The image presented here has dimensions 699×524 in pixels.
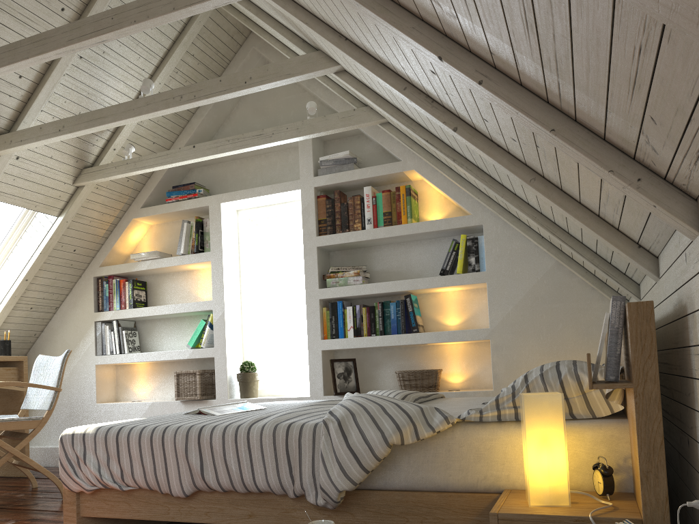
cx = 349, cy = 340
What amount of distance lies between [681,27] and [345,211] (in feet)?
10.8

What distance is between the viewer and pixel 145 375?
14.8 feet

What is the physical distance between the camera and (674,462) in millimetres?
1506

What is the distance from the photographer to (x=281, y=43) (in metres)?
3.36

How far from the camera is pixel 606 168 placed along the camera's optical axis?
3.43ft

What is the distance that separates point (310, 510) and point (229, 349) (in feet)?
7.95

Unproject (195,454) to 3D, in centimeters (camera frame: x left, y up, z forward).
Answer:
(47, -35, 183)

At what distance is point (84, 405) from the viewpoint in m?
4.44

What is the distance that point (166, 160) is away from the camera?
3.57 m

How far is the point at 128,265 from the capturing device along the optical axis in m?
4.33

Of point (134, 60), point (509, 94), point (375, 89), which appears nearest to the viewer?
point (509, 94)

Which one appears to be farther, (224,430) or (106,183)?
(106,183)

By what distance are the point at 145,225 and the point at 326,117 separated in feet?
6.33

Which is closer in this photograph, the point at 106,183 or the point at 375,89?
the point at 375,89

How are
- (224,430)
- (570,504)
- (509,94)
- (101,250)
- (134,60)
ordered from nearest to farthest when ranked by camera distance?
(509,94) < (570,504) < (224,430) < (134,60) < (101,250)

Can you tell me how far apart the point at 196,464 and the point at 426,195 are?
97.9 inches

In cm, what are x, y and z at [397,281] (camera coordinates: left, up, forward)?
(-29, 35, 358)

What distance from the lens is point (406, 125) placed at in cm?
245

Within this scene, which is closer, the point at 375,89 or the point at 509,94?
the point at 509,94

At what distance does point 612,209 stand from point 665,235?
0.53 feet

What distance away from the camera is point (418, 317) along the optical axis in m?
3.63

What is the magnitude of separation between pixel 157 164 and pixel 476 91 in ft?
9.31

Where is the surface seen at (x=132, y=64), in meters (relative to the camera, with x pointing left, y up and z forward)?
(1.28, 1.62, 3.54)
